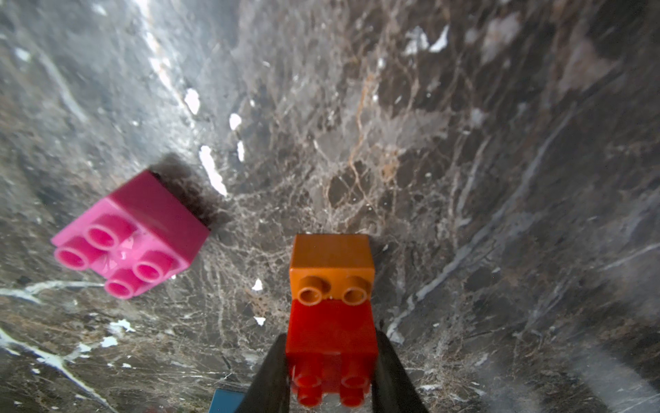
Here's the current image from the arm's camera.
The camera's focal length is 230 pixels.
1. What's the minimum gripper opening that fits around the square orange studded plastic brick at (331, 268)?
3.1 cm
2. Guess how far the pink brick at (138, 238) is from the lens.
7.6 cm
